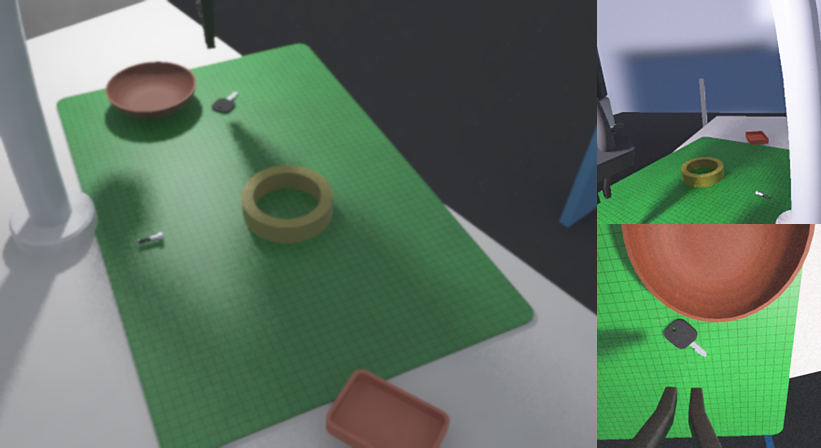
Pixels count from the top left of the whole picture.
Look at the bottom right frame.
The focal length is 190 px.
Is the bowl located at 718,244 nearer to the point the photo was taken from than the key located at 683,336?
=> Yes.
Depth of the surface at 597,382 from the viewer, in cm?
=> Its depth is about 23.3 centimeters.
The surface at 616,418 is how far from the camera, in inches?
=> Looks like 10.4 inches.
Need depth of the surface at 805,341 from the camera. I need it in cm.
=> That's 19.6 centimeters.
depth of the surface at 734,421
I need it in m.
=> Somewhere near 0.258 meters.
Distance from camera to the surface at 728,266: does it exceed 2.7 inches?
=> Yes.
